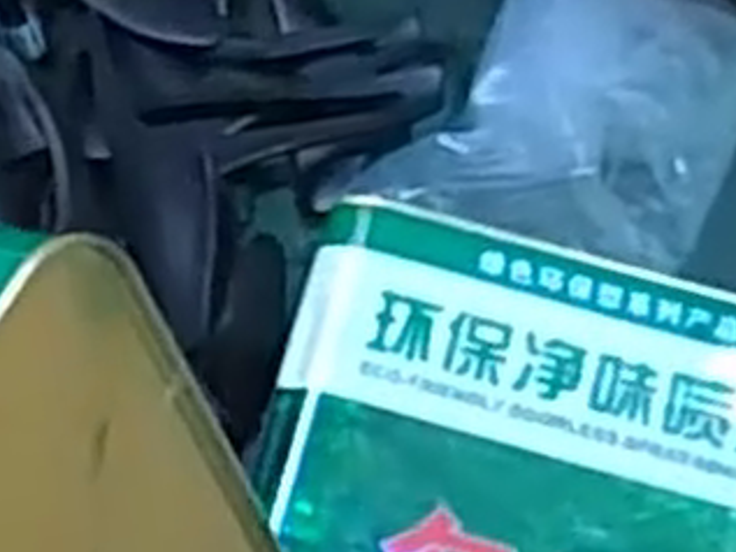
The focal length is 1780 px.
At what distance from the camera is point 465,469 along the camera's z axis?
68.1 cm

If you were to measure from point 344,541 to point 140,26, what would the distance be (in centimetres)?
36.9

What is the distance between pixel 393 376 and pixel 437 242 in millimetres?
57

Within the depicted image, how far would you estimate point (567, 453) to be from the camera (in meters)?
0.68

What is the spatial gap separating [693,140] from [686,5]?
2.68 inches

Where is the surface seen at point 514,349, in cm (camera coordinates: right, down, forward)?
(5.6, 2.8, 69.0)

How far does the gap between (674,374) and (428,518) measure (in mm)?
110

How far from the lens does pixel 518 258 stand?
0.70 m

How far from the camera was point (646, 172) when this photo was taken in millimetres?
912

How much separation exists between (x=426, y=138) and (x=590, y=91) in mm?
86

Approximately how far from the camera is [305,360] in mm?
698

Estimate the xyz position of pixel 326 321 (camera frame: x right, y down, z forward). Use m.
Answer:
(-0.016, 0.018, 0.698)

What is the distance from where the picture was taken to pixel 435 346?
69.2 centimetres

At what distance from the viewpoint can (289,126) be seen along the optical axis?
3.054 feet

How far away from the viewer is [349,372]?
0.69 m

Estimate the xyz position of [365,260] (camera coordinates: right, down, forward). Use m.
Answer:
(-0.001, -0.006, 0.702)

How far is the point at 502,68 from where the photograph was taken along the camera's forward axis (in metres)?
0.92
